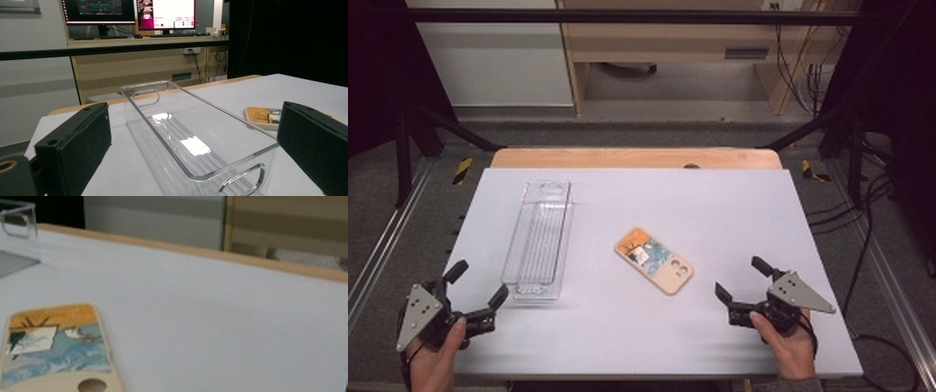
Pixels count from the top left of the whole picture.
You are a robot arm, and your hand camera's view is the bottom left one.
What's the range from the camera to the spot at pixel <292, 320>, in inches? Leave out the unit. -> 13.2
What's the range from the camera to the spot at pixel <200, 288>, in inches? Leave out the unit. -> 15.7
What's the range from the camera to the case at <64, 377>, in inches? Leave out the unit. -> 9.2
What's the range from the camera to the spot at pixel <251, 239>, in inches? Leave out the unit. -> 62.2
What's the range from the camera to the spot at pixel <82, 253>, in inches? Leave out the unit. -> 20.2
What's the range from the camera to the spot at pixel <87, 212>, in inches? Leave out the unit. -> 75.2
